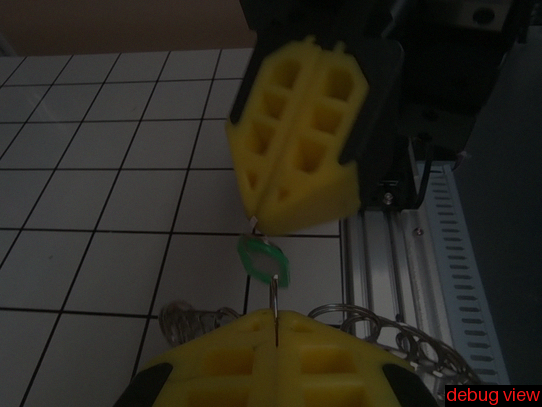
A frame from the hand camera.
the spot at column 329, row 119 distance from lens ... 110 mm
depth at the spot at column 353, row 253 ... 362 mm
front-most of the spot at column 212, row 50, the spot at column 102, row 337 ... The spot at column 102, row 337
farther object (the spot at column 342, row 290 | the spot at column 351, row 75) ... The spot at column 342, row 290
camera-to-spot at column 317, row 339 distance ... 73 mm
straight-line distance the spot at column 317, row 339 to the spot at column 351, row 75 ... 78 mm
